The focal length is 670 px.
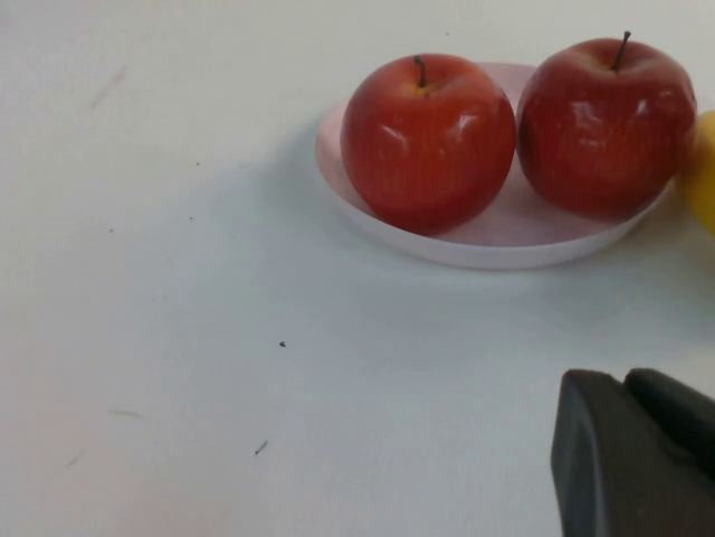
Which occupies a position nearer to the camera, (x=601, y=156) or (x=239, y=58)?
(x=601, y=156)

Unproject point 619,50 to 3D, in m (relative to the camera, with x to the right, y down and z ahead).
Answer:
(0.112, -0.095, 0.286)

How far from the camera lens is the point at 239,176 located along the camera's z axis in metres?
0.38

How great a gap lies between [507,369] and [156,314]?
15.6cm

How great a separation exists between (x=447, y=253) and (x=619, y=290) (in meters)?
0.08

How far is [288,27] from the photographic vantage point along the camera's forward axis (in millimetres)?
533

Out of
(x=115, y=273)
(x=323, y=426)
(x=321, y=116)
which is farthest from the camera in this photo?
(x=321, y=116)

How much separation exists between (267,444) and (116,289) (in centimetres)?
12.0

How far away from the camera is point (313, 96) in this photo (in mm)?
447

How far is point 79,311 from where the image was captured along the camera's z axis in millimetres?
311

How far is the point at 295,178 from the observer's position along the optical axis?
379 millimetres

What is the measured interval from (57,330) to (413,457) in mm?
170

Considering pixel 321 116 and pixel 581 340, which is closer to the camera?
pixel 581 340

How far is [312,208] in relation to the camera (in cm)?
35.7

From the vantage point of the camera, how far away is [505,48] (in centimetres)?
48.1

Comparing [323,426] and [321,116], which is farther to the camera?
[321,116]

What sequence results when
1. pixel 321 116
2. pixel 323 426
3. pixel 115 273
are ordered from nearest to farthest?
pixel 323 426 → pixel 115 273 → pixel 321 116

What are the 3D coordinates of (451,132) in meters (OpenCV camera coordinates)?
(0.040, -0.059, 0.275)

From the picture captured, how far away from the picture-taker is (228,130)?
0.42 m

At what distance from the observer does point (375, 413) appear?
0.26 meters

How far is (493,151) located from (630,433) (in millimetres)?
209

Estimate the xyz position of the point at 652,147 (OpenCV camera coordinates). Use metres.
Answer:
(0.124, -0.054, 0.281)
